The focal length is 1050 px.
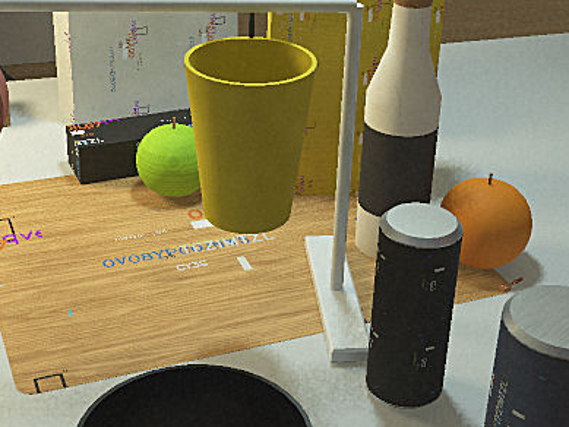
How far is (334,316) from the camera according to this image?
2.563 feet

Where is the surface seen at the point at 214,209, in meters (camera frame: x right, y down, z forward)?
(-0.047, -0.003, 0.699)

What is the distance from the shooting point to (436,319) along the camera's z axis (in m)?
0.674

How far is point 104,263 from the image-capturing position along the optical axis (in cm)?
85.6

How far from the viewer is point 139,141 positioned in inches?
38.32

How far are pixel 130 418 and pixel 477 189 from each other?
349 mm

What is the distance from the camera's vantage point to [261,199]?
0.685 metres

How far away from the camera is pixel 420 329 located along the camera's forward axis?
67.4cm

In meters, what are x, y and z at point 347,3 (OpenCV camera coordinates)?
(0.042, -0.140, 0.698)

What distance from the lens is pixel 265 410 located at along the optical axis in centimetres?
64.2

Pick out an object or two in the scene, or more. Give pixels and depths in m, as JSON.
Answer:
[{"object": "can", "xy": [553, 388], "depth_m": 0.602}]

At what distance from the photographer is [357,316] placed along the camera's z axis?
0.782 m
